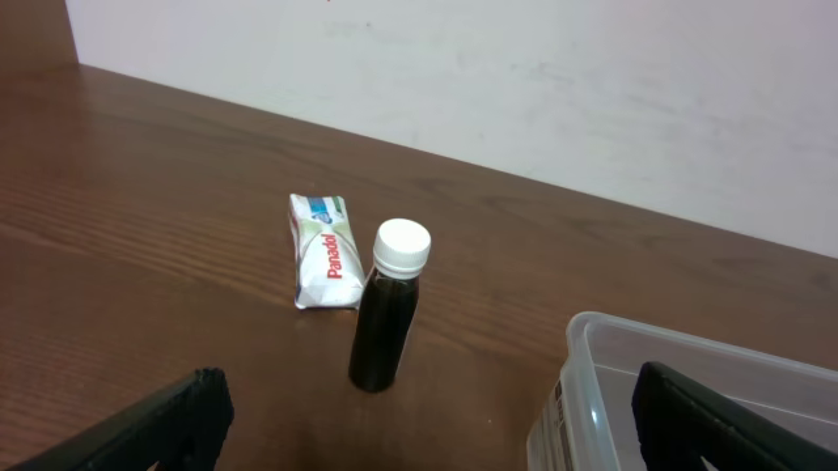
How far left/right must the TCP travel to sit in line with the white cap near x=402, y=240 in m? Answer: Left: 0.010 m.
Give the horizontal offset in the image from the fingertips to the container near x=583, y=437. (Unit: m) Answer: Right: 0.062 m.
what is distance of the white cap near x=402, y=240 to the camera
(Unit: m) Answer: 0.222 m.
wrist cam: the container near x=583, y=437 above or below the jaws' center line, how far
(Unit: m) Answer: Down: 0.067 m.
